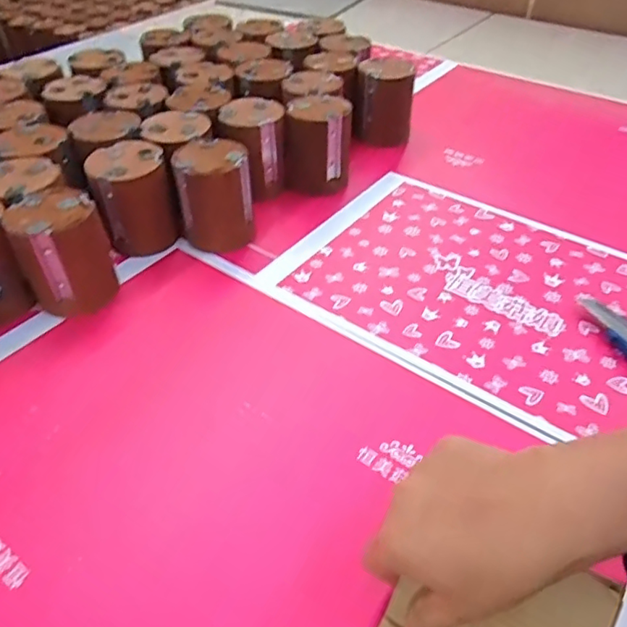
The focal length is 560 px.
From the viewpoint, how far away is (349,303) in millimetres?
561

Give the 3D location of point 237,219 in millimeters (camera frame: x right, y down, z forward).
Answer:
(-83, -102, 608)

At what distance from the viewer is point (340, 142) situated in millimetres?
668

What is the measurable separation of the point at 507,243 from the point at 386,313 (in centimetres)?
18.5

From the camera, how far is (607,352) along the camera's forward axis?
50.5 cm

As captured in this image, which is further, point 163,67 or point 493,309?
point 163,67

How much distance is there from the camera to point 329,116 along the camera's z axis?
25.28 inches

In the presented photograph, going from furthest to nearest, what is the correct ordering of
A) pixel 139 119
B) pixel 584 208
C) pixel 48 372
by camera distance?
pixel 584 208 → pixel 139 119 → pixel 48 372

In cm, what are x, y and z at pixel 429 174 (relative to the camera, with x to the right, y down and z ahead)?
(16.5, -19.6, 79.5)

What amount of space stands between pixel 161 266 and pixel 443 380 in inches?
12.64

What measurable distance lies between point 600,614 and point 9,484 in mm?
400

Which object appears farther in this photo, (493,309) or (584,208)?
(584,208)

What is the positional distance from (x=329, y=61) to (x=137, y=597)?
679 millimetres

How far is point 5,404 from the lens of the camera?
0.472m

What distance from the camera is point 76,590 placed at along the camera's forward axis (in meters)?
0.371

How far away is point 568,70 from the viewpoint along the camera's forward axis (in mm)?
1198

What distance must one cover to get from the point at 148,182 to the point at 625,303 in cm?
48.8

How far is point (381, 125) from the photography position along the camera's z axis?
770 millimetres

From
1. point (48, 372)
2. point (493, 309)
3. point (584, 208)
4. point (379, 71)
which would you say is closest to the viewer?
point (48, 372)

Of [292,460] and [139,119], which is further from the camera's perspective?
[139,119]

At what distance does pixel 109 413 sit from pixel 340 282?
10.16 inches

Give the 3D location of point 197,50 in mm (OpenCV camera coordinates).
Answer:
(-165, -373, 796)

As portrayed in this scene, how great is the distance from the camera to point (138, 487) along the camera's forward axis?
42.0 cm
